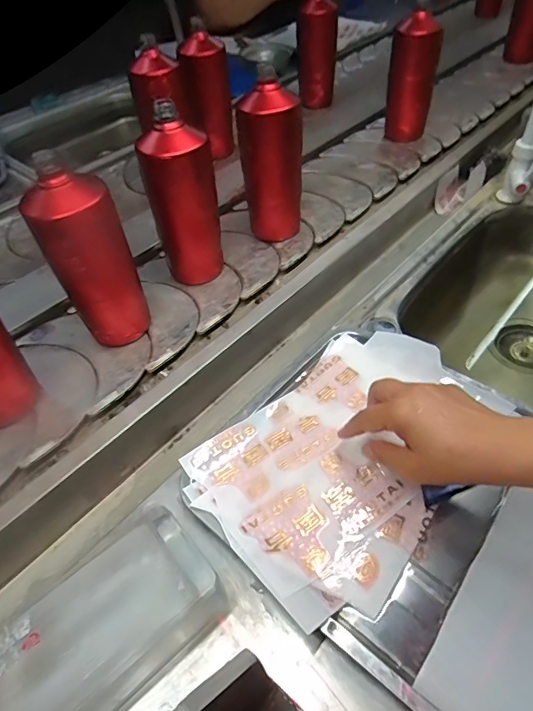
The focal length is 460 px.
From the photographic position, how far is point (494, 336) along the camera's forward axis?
0.656m

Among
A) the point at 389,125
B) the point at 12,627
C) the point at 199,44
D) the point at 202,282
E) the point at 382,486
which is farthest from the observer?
the point at 389,125

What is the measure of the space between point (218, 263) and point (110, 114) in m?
0.813

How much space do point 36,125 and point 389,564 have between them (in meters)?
1.240

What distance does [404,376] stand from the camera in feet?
1.636

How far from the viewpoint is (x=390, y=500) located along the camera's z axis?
16.15 inches

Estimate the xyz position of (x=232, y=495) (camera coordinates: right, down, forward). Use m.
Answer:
(-0.031, 0.128, 0.419)

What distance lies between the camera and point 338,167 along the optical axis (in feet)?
2.731

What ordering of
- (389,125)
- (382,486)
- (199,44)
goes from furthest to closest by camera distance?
(389,125) → (199,44) → (382,486)

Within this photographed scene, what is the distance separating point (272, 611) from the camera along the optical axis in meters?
0.359

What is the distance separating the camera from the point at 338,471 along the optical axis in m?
0.432

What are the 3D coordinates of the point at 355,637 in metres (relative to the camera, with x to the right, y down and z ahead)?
(0.064, 0.202, 0.327)

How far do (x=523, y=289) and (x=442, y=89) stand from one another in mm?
592

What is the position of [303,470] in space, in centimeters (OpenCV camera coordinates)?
(3.6, 11.0, 43.5)

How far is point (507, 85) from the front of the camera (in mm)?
1038

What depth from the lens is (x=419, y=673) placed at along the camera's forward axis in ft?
1.050

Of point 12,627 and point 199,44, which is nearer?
point 12,627

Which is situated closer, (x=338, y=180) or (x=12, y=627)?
(x=12, y=627)

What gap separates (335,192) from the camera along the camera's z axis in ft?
2.510

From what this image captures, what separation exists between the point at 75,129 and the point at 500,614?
128.5 centimetres

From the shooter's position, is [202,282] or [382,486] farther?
[202,282]

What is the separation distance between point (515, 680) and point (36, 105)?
1.495 metres
